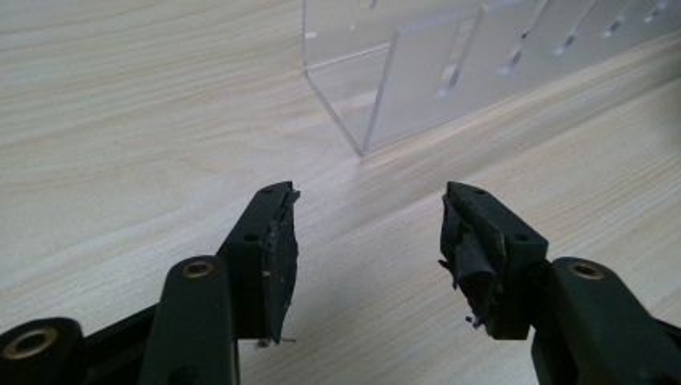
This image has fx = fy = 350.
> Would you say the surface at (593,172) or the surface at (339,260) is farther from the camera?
Probably the surface at (593,172).
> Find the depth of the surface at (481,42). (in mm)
The depth is 133 millimeters.
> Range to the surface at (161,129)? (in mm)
Its depth is about 167 millimeters.
